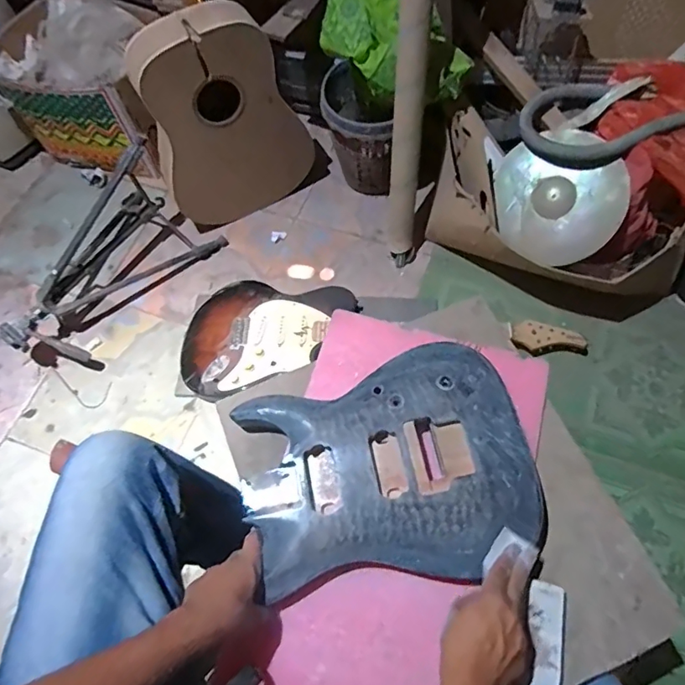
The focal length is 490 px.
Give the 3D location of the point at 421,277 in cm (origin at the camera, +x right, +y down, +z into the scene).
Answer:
(21.0, -17.3, 128.5)

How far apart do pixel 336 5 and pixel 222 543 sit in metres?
1.048

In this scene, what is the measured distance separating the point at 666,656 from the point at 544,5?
1.384 m

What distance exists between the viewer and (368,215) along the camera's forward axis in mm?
1382

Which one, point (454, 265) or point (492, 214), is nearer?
point (492, 214)

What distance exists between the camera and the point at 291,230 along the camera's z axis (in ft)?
4.514

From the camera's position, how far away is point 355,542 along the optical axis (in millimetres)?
599

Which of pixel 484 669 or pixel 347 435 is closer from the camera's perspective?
pixel 484 669

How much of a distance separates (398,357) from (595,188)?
2.157 ft

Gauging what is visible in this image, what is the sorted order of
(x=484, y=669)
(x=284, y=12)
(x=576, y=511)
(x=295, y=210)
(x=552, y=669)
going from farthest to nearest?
(x=295, y=210), (x=284, y=12), (x=576, y=511), (x=552, y=669), (x=484, y=669)

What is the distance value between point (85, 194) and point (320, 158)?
0.693 meters

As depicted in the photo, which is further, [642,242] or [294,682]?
[642,242]

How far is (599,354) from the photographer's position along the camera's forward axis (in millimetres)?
1168

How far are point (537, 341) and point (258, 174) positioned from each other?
2.738 feet

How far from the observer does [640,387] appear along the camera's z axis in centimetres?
111.8

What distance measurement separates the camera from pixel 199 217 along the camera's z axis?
4.416ft

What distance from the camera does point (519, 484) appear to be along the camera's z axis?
608 millimetres

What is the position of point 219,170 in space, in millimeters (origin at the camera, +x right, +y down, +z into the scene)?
(-309, -434, 1253)

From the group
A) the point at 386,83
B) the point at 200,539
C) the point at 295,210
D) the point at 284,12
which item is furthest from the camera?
the point at 295,210

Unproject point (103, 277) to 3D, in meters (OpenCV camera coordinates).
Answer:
(-0.646, -0.175, 1.361)

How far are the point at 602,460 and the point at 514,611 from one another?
0.707 m

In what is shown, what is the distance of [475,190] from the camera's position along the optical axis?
1103 millimetres

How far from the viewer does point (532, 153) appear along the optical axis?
106.0 centimetres
